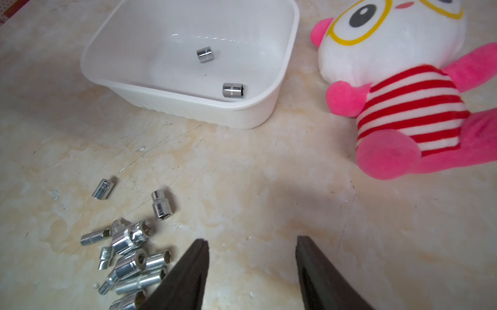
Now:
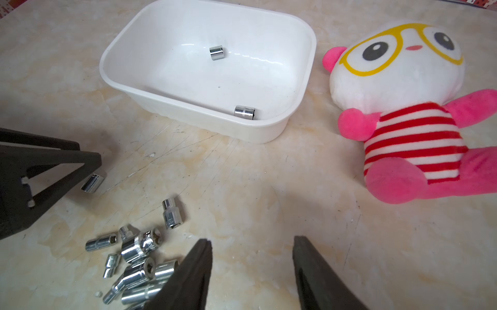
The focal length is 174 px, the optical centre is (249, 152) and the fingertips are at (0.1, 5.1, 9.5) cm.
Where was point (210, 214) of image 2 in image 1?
[200, 204]
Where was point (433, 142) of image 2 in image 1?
[429, 109]
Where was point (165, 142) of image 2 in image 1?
[154, 135]
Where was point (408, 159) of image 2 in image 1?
[402, 130]
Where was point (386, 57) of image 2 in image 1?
[374, 20]
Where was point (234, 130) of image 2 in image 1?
[222, 116]
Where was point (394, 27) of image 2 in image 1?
out of view
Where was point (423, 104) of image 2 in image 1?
[417, 68]
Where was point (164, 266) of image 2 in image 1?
[155, 256]
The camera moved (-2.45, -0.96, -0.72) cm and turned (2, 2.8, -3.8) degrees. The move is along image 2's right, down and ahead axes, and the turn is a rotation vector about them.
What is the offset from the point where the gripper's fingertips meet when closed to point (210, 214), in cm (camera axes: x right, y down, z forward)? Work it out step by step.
In image 1: (200, 204)
Lens distortion: small
With the camera's turn undone = (200, 204) rotated by (-2, -2.8, 3.8) degrees = (186, 208)
Shift in x = 186 - 210 = -24 px
Pixels from centre = 186 - 249 = -63 px
Depth = (focal length * move right - pixels from centre * move ahead) / shift = (174 * (-2.45) - (-63) * (-0.72)) / (-24) = (-426.3 - 45.36) / (-24) = -471.66 / (-24) = 19.7 cm
Right of the camera ~ -4.3 cm
Down from the camera ~ 6.5 cm
From the fingertips = (right, down, depth) - fingertips = (-4.3, 6.5, 19.7) - (0.1, 5.1, 9.5) = (-4.4, 1.4, 10.2) cm
If I closed now, would that point be between the fingertips? no
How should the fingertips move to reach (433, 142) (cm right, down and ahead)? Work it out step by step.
In image 1: (429, 109)
Lens distortion: small
With the camera's turn undone = (429, 109) rotated by (-2, -2.8, 3.8) degrees = (413, 128)
Shift in x = 413 - 433 = -20 px
Pixels from centre = 413 - 249 = 164 px
Depth = (focal length * move right - pixels from centre * move ahead) / shift = (174 * (-2.45) - 164 * (-0.72)) / (-20) = (-426.3 - (-118.08)) / (-20) = -308.22 / (-20) = 15.4 cm
Right of the camera = (x - centre x) * depth / focal length = (433 - 249) * 15.4 / 174 = 16.3 cm
Down from the camera = (y - centre y) * depth / focal length = (142 - 152) * 15.4 / 174 = -0.9 cm
From the fingertips = (right, down, depth) - fingertips = (16.3, -0.9, 15.4) - (0.1, 5.1, 9.5) = (16.2, -6.0, 5.9) cm
If I closed now, would that point be between the fingertips? no
